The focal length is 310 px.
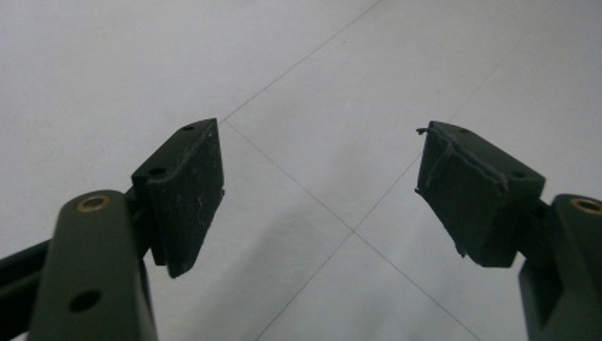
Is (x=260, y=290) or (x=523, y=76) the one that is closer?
(x=260, y=290)

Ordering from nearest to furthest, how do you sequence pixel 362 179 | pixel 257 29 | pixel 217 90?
pixel 362 179 < pixel 217 90 < pixel 257 29

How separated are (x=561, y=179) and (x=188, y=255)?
176 millimetres

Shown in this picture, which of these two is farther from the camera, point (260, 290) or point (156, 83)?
point (156, 83)

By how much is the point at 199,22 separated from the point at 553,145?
0.752ft

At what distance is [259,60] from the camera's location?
0.195 metres

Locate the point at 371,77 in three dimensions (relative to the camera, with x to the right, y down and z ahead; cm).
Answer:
(4.2, -5.6, 18.6)

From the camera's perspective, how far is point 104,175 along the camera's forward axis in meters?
0.158

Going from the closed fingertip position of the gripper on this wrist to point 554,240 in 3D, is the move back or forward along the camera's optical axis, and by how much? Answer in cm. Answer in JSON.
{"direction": "back", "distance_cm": 4.3}

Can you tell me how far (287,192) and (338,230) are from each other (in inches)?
1.22

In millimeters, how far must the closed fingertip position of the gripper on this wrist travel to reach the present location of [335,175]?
50

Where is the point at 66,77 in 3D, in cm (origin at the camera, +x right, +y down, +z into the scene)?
(-14.7, -5.8, 19.1)

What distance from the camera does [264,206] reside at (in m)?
0.149

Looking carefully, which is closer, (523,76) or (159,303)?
(159,303)

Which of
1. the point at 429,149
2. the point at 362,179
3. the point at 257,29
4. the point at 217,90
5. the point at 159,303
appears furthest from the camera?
the point at 257,29

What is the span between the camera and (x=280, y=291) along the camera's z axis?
131 millimetres

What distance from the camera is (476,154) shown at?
82mm

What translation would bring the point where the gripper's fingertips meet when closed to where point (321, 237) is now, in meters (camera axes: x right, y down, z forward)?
(0.005, 0.035, 0.033)

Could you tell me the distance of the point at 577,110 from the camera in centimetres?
17.3

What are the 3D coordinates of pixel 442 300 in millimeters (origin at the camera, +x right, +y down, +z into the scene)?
(59, 54, 128)

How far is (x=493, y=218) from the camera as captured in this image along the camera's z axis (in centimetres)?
7.6

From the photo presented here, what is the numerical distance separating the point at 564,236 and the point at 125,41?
9.64 inches

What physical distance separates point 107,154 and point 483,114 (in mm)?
207

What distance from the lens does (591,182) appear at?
151 millimetres

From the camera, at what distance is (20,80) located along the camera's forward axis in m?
0.190

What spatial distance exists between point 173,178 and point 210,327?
78 mm

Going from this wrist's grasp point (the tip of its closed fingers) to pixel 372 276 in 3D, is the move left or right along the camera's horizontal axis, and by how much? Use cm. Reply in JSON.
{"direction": "right", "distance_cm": 2.6}
